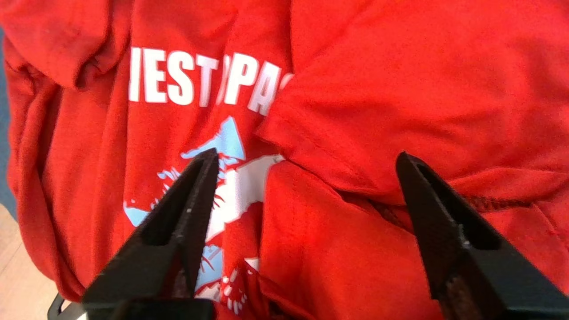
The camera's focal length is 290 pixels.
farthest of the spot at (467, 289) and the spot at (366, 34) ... The spot at (366, 34).
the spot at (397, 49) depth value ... 144 millimeters.
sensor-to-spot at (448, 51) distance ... 141 millimeters.
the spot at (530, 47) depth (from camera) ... 137 millimeters.
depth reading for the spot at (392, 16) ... 144 millimeters.
